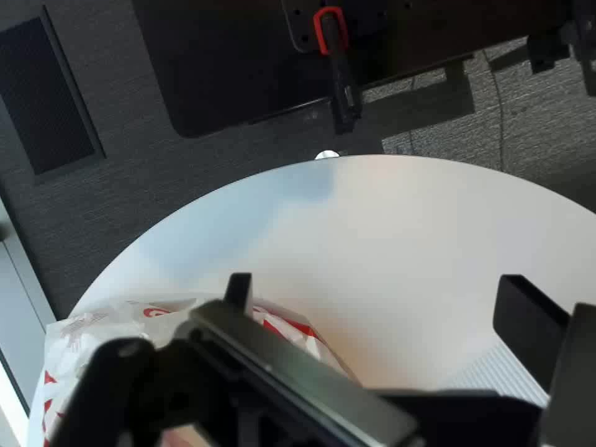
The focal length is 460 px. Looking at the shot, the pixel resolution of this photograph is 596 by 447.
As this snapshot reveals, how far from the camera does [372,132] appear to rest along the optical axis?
1.244 m

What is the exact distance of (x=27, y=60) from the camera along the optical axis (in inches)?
52.25

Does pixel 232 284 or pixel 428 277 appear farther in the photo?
pixel 428 277

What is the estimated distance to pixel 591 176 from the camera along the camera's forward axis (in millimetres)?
1225

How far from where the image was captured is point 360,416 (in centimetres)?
7.6

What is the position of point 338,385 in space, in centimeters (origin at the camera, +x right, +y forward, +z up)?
(0.8, 8.6, -3.1)

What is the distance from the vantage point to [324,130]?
4.205 feet

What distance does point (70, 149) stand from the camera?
4.462ft

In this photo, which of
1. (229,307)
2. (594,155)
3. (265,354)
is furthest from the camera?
(594,155)

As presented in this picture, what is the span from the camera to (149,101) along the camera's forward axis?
4.307 feet

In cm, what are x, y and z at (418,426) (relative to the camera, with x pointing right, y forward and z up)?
(1.9, 7.4, -3.3)

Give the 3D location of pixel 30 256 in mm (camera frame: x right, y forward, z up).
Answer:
(-848, 1431, -104)

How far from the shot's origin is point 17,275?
1443 mm

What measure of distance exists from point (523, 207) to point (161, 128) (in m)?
1.059

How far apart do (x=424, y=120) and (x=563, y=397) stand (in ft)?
3.997

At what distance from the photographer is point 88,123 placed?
4.400 feet

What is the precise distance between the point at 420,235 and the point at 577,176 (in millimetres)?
912

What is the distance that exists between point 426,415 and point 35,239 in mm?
1584

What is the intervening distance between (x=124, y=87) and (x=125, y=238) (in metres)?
0.449

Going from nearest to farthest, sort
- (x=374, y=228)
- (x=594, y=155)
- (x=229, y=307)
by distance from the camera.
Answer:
1. (x=229, y=307)
2. (x=374, y=228)
3. (x=594, y=155)

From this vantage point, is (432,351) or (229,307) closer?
(229,307)

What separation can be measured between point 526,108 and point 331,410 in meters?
1.317
